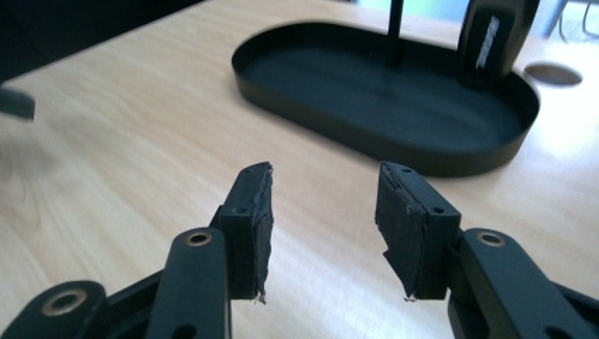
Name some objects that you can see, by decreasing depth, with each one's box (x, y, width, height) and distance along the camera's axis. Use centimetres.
1. black oval tray: [232, 23, 308, 154], 29.7 cm
2. black handheld device: [458, 0, 82, 88], 26.1 cm

